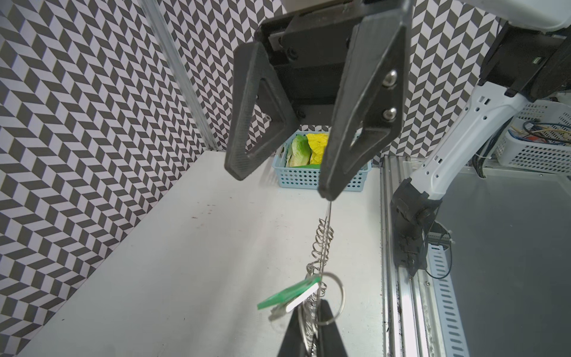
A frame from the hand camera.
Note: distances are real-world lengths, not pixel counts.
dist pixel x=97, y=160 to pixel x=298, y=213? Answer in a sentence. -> They're about 0.502 meters apart.
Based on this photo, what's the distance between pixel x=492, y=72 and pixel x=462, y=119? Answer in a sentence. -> It comes to 0.069 meters.
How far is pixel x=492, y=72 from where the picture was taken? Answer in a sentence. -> That's 0.300 meters.
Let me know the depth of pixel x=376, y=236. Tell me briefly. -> About 0.517 meters from the camera.
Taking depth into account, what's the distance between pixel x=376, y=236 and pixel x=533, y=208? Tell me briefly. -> 0.438 meters or so.
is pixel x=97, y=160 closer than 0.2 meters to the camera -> no
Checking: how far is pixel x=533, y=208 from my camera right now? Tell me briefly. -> 0.539 meters.
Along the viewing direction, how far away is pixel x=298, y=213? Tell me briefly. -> Depth: 0.572 meters.
